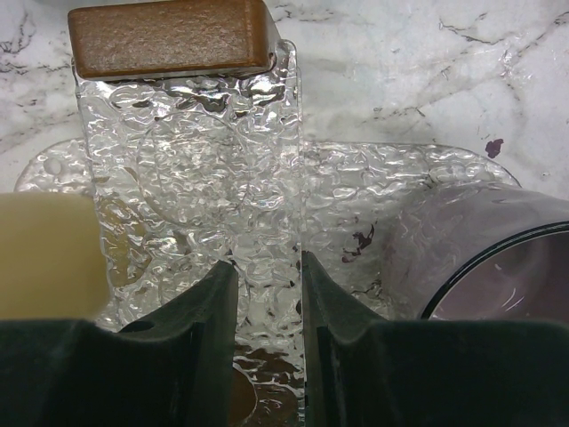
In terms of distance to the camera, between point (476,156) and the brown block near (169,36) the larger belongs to point (476,156).
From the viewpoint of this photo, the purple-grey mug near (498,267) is eighteen centimetres away.
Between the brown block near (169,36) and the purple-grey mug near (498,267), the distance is eighteen centimetres.
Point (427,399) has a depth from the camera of three centimetres.
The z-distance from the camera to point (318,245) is nineteen centimetres.
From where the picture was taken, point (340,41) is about seventeen centimetres away.
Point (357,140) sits eighteen centimetres from the camera.
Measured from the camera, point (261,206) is twelve centimetres away.
